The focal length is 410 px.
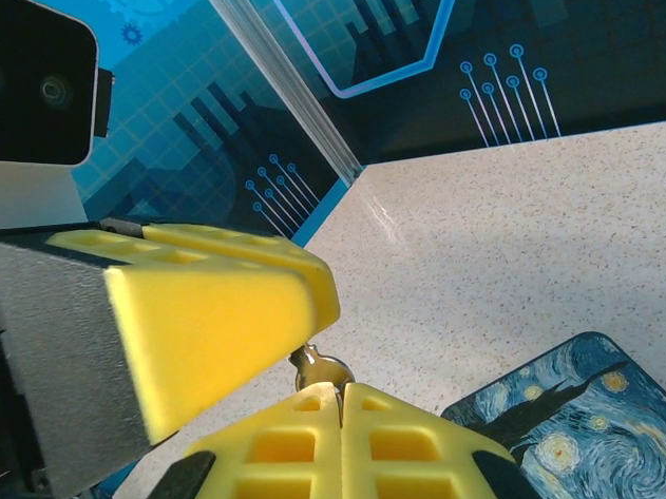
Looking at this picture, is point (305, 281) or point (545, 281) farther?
point (545, 281)

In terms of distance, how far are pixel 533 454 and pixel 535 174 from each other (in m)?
0.390

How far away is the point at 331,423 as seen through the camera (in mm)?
72

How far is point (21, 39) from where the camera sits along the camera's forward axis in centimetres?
10.9

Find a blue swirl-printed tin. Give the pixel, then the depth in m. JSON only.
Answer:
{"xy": [567, 417], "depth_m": 0.246}

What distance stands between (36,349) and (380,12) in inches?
25.33

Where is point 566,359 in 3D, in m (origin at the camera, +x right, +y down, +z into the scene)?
(0.155, 0.073, 0.270)

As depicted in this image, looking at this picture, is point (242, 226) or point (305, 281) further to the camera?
point (242, 226)

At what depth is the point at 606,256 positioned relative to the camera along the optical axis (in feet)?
1.281

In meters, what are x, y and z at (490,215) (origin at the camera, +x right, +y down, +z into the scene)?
(0.201, -0.043, 0.526)

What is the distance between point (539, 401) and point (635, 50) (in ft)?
1.389

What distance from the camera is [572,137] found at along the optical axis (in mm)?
541

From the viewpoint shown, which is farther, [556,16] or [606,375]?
[556,16]

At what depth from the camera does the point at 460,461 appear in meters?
0.060

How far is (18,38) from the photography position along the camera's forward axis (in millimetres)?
108

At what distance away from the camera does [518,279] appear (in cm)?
43.2

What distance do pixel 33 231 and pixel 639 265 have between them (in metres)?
0.438

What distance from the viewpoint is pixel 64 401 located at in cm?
8.3
